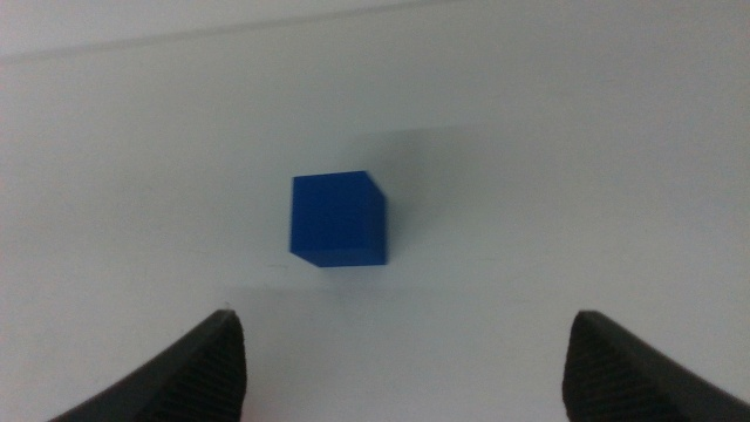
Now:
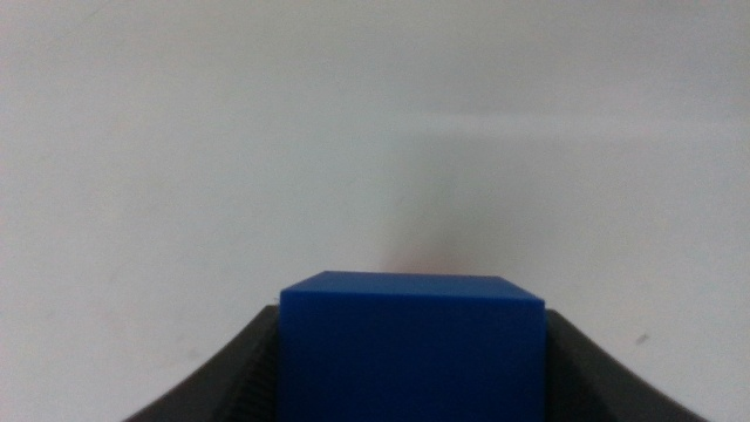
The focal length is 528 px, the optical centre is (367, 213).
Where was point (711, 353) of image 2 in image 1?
out of view
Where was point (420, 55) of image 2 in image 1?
[265, 209]
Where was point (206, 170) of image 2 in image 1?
[105, 306]
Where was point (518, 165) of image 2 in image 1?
[331, 300]
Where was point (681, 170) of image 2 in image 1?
[472, 304]
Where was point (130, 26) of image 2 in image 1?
[74, 199]
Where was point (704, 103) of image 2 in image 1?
[500, 241]
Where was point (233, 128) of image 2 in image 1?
[127, 273]
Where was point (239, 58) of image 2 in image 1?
[139, 218]
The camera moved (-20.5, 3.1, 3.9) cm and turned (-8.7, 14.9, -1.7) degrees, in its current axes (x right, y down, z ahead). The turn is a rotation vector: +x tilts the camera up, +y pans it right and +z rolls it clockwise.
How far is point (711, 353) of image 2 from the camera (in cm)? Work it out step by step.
Match in image 1: out of view, so can't triangulate
Depth by eye ≈ 29.0 cm
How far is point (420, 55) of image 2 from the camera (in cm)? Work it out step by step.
Match in image 1: (265, 209)
Lens distortion: small
Corrected for the turn = (265, 209) rotated by (8.7, -14.9, 1.7) degrees = (110, 118)
Shift in x = 110 - 420 = -310 px
Pixels from centre = 110 - 367 = -257 px
Depth = (focal length * move right - pixels from centre * move ahead) / shift = (528 * (-20.5) - (-257) * 3.9) / (-310) = (-10824 - (-1002.3)) / (-310) = -9821.7 / (-310) = 31.7 cm
